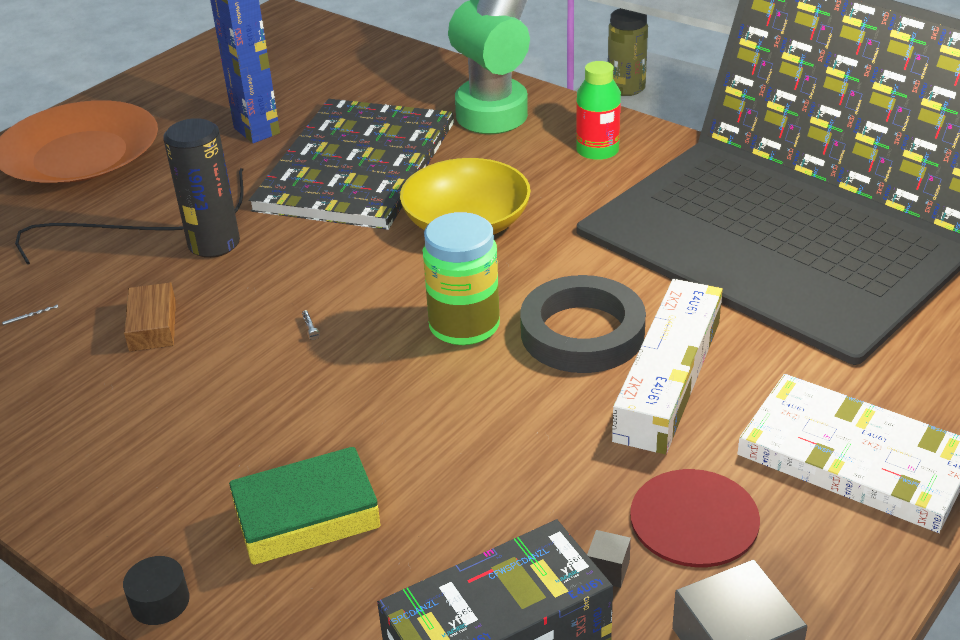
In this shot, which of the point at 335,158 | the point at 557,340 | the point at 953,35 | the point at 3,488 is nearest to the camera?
the point at 3,488

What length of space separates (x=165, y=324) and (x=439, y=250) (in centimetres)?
26.9

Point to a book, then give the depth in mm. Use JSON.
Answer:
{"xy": [352, 163], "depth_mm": 1376}

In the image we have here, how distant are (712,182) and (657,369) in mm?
344

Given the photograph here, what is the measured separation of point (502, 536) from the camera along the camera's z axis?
3.156 feet

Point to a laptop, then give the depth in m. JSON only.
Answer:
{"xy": [813, 174], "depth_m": 1.304}

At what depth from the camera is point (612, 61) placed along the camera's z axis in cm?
203.7

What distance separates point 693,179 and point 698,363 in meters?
0.31

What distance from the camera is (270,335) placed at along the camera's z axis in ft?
3.83

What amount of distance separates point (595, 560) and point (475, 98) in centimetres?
68.5

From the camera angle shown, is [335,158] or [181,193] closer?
[181,193]

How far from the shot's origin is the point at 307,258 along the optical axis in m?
1.26

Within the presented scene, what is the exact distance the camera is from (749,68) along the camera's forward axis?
133.3cm

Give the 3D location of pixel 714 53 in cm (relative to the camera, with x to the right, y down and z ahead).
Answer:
(55.8, -63.5, 299.9)

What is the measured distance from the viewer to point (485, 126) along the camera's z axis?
143.2 centimetres

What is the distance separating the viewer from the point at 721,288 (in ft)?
3.70

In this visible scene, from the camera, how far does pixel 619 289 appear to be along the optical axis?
3.809 feet

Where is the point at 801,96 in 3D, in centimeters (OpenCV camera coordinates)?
(33.2, -23.1, 130.0)

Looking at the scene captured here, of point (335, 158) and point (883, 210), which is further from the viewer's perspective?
point (335, 158)
